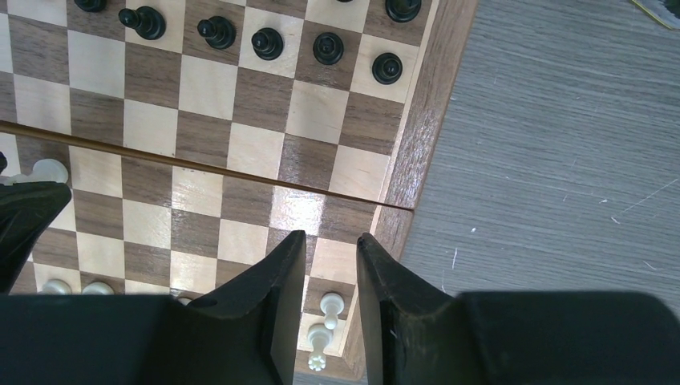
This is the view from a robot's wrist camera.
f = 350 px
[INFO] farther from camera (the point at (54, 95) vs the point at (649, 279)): point at (649, 279)
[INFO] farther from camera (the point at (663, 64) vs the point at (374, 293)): point at (663, 64)
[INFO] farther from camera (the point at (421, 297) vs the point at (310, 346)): point at (310, 346)
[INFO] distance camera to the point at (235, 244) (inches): 8.7
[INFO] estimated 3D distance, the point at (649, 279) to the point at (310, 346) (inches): 9.8
